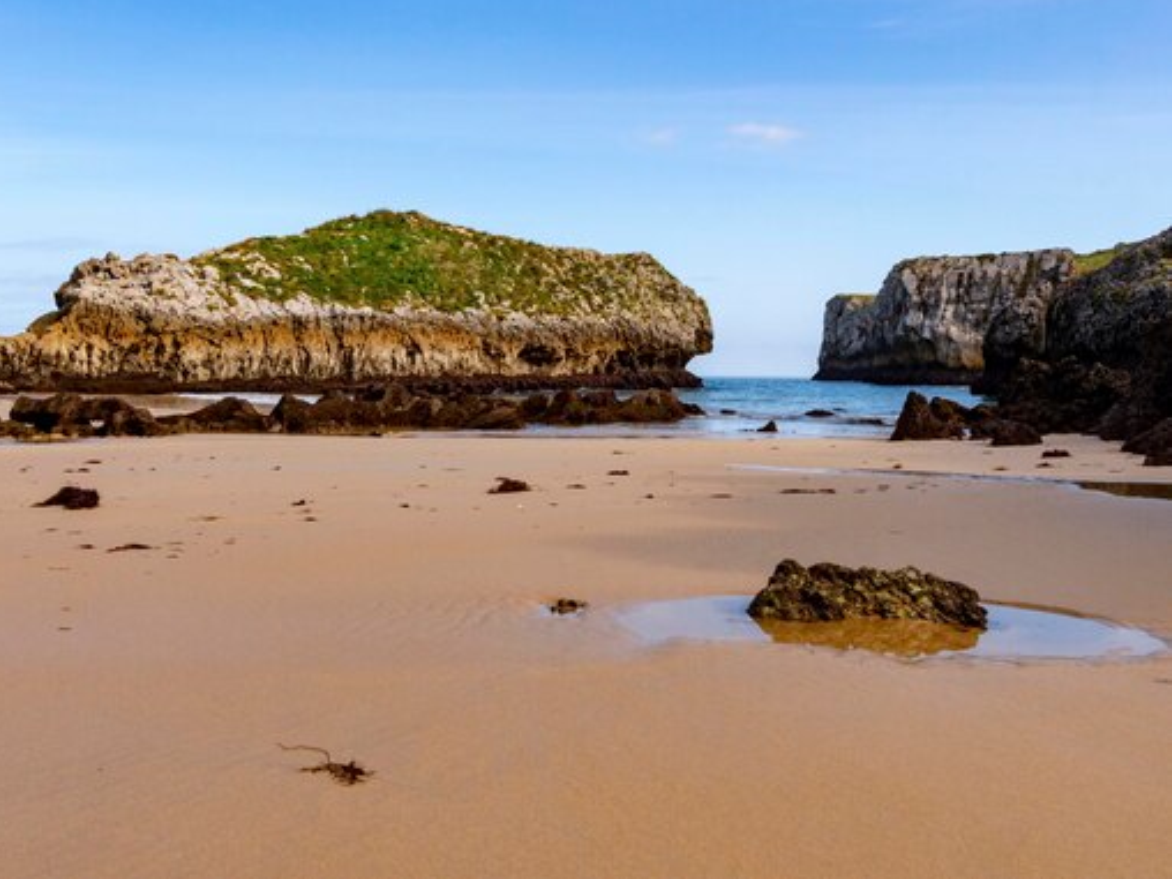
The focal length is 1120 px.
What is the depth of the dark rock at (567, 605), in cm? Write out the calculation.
Edge pixels: (546, 606), (588, 606)
True size: about 24.8 cm
Size in the image = 588 - 546 = 42 px
Distance = focal length * true size / size in the image = 1120 * 24.8 / 42 = 661.3 cm
